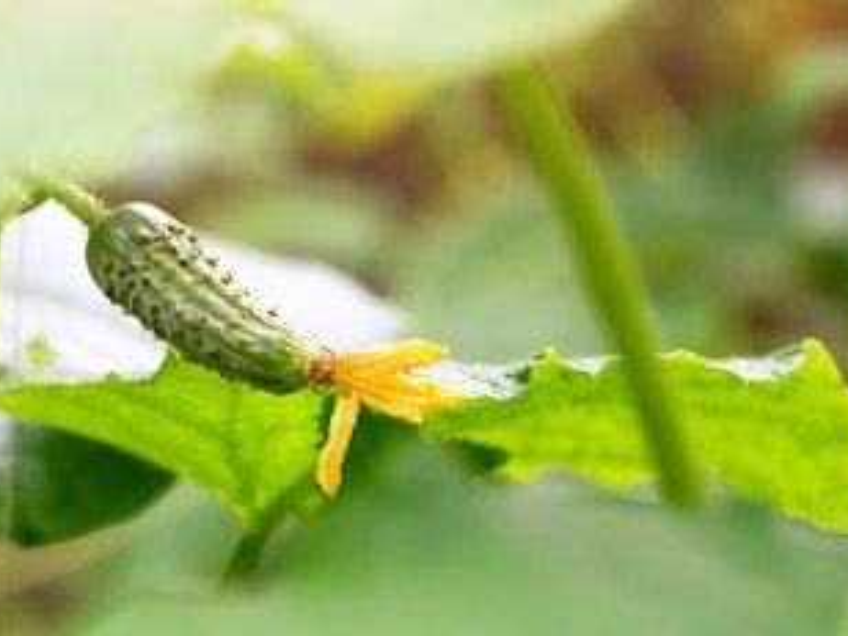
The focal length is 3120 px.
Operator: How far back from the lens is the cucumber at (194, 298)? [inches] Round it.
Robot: From the lens, the cucumber at (194, 298) is about 19 in away.
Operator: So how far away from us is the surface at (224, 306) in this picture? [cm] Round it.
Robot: The surface at (224, 306) has a depth from the camera of 49 cm.
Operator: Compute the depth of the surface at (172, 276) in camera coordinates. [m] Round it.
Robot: In camera coordinates, the surface at (172, 276) has a depth of 0.49 m.
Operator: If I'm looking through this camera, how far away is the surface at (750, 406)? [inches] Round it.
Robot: The depth of the surface at (750, 406) is 21 in.
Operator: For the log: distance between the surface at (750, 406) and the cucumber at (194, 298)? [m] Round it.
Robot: The segment joining the surface at (750, 406) and the cucumber at (194, 298) has a length of 0.10 m.
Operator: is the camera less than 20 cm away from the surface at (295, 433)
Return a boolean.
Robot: false
